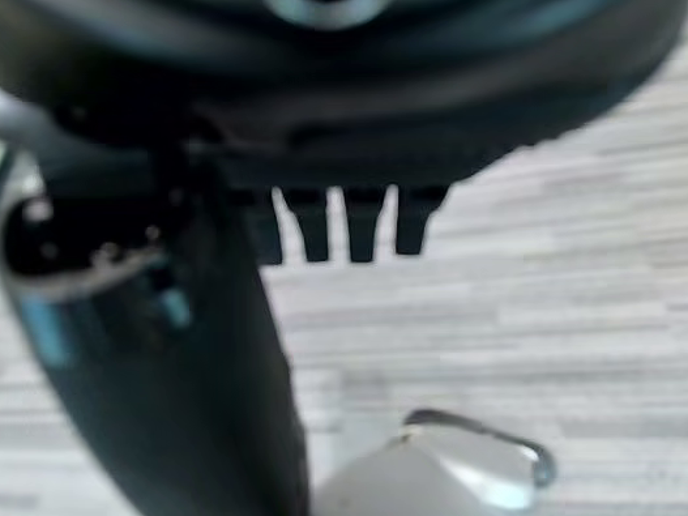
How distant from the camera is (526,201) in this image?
672mm

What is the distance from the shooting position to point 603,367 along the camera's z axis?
552mm

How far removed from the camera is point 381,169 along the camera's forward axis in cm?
6.4

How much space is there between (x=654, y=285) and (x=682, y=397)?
15.7 centimetres

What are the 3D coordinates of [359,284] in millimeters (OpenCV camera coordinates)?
(29, 48, 715)

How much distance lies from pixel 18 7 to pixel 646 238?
74.6 centimetres

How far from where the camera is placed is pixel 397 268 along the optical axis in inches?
27.61

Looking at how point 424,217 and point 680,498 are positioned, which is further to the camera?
point 680,498

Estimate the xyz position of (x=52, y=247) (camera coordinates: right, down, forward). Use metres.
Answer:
(-0.048, -0.002, 0.066)

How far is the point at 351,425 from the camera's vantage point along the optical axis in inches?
24.95

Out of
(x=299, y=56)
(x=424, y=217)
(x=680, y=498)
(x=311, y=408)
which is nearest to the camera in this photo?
(x=299, y=56)

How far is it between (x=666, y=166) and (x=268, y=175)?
2.578 feet

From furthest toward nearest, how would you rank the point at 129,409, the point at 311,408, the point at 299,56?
the point at 311,408, the point at 129,409, the point at 299,56

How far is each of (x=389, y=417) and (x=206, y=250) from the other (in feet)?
2.019

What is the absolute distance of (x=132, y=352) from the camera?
2.45 inches

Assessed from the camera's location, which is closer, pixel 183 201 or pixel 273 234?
pixel 183 201

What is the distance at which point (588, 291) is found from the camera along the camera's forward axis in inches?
23.34

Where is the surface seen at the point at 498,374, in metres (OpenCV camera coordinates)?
(0.234, 0.177, 0.591)

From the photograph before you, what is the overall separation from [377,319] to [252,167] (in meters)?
0.631

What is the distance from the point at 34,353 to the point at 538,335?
641 mm

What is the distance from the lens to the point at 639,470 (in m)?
0.502

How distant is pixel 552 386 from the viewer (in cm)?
56.3
